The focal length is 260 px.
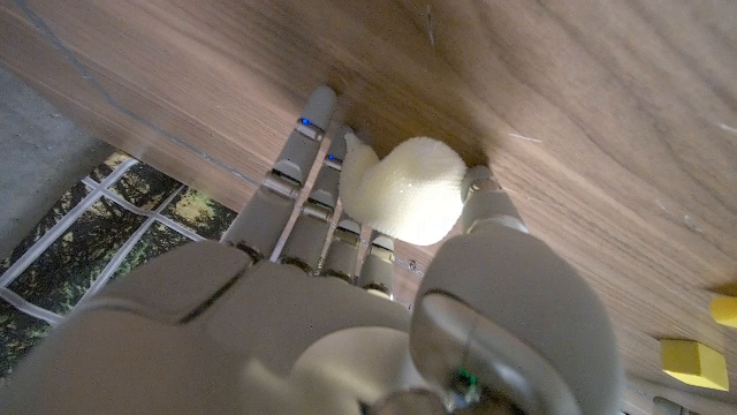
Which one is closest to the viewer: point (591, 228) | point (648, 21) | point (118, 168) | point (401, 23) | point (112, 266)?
point (648, 21)

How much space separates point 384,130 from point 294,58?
59 millimetres

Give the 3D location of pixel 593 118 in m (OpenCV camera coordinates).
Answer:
(0.084, -0.035, 0.098)

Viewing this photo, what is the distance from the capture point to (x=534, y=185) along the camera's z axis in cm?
13.8

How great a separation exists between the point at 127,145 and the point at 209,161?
0.874 ft

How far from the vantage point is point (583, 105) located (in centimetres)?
9.5

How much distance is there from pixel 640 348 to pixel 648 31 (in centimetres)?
32.4

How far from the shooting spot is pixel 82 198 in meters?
0.485

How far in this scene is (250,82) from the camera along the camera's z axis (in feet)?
0.541

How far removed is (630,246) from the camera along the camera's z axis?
0.146m

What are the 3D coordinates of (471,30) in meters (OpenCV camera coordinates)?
(0.035, -0.060, 0.090)

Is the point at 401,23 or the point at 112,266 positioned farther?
the point at 112,266

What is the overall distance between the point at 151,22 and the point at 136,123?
24.8 centimetres

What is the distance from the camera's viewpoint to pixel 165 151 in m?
0.386

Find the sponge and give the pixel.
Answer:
(405, 189)

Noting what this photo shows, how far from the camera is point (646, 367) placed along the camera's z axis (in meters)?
0.299

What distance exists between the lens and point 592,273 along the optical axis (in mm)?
185

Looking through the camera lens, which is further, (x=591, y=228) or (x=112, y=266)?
(x=112, y=266)
